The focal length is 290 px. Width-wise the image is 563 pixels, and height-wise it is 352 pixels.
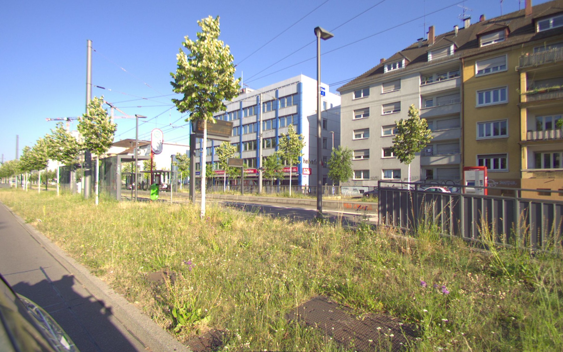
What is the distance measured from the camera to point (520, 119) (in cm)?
2821

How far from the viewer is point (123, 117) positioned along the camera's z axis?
19154 millimetres

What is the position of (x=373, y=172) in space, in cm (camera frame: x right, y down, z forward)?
(1269, -35, 3873)

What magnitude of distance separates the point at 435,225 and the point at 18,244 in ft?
30.5

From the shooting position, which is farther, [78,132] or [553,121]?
[553,121]

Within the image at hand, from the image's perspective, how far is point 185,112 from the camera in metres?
8.23

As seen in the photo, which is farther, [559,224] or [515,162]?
[515,162]

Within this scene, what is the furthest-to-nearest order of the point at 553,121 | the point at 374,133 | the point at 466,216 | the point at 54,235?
the point at 374,133, the point at 553,121, the point at 54,235, the point at 466,216

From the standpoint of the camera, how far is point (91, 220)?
993 cm

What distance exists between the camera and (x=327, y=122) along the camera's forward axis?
174ft

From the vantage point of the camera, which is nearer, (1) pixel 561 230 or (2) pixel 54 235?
(1) pixel 561 230

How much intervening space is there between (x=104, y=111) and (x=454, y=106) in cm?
3361

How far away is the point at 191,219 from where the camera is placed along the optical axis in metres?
7.83

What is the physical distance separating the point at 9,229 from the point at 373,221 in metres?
11.1

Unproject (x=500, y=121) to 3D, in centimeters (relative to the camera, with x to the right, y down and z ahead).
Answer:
(2251, -526, 2952)

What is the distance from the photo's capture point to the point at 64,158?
2229 cm

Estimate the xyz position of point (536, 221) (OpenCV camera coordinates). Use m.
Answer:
(3.60, 0.62, 4.06)

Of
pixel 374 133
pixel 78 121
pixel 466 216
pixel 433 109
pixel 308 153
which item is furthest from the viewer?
pixel 308 153

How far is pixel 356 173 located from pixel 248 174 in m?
22.7

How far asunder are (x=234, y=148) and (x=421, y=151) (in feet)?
64.6

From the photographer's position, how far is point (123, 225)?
830cm

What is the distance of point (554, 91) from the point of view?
24.9 meters

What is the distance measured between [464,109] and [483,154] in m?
5.12
